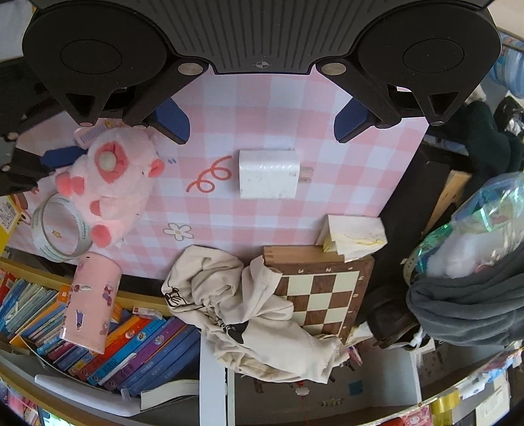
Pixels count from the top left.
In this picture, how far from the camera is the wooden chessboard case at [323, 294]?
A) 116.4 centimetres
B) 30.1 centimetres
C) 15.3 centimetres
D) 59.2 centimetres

B)

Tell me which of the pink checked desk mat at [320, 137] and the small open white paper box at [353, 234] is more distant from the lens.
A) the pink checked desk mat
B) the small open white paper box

B)

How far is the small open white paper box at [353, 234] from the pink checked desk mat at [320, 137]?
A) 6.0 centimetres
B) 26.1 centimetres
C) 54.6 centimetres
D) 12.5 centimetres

D)

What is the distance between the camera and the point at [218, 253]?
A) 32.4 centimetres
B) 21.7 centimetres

A)

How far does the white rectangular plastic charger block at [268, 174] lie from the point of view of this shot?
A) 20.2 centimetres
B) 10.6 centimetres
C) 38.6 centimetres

A)

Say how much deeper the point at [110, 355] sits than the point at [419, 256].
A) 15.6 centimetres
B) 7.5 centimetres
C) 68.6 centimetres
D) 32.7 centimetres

B)

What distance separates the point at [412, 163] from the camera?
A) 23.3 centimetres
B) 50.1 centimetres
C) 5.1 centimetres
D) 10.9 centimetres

A)

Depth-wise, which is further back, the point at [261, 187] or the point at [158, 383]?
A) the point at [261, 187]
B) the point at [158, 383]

B)

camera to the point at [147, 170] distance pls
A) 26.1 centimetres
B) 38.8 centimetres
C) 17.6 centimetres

C)

